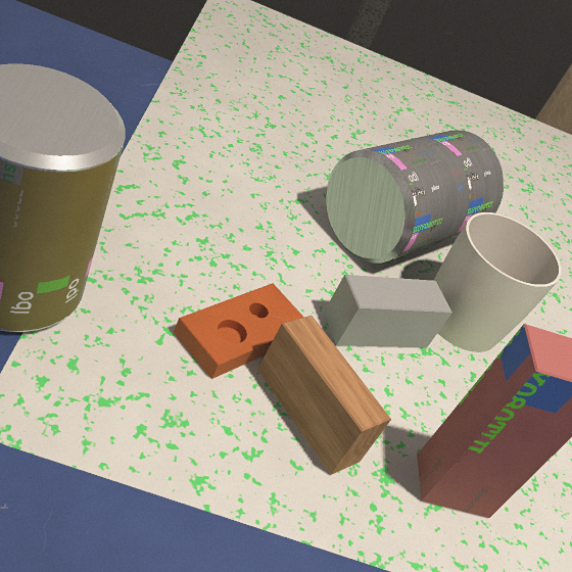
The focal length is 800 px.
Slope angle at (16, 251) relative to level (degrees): 90 degrees
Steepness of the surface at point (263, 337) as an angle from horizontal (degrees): 1 degree
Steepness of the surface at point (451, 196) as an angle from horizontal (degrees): 50 degrees
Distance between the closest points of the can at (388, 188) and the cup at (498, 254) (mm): 14mm
